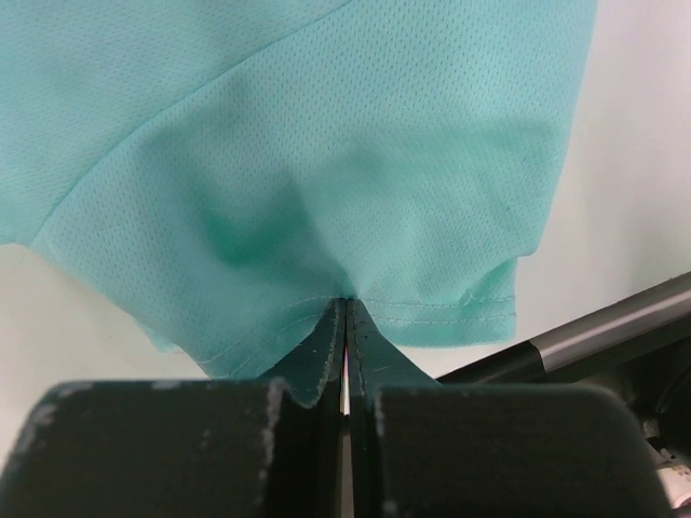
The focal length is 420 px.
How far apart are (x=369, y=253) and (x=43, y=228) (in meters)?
0.092

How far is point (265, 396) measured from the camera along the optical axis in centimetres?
3.4

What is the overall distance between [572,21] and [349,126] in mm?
62

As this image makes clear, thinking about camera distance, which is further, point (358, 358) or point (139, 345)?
point (139, 345)

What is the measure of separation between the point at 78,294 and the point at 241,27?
9.8 centimetres

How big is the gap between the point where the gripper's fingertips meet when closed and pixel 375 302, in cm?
1.0

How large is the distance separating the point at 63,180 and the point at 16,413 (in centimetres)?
9.6

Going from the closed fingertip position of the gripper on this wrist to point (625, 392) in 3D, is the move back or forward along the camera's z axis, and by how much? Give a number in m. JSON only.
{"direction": "forward", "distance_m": 0.034}

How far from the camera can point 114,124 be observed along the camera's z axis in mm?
111

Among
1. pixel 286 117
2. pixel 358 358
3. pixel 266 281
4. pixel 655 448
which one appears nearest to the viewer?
pixel 358 358

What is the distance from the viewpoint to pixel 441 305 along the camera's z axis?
153 millimetres

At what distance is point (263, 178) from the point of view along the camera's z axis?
0.122 meters

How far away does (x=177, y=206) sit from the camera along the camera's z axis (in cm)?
11.8

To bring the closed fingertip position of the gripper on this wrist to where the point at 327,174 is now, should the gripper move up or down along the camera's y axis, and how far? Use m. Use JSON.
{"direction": "up", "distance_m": 0.042}

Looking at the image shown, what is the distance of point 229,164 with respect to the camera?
11.9 centimetres

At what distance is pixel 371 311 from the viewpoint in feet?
0.495

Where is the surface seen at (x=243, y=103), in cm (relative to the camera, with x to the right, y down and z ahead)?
(-2.9, -4.3, 11.3)

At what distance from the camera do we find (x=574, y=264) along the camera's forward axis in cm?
15.9

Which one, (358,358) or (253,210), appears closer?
(358,358)

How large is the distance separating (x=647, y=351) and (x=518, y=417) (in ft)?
0.606

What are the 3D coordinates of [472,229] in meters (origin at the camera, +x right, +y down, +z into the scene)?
(0.038, -0.010, 0.132)

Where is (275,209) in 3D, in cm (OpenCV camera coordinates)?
(-2.3, -1.6, 12.8)

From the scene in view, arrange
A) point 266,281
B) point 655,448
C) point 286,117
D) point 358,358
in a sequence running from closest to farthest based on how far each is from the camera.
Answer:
point 358,358 < point 286,117 < point 266,281 < point 655,448

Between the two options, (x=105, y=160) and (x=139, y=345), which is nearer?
(x=105, y=160)

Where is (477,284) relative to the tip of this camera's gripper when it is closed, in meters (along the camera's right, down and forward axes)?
(0.047, -0.009, 0.001)

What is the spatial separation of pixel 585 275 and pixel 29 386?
20.8cm

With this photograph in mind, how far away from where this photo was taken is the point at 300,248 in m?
0.136
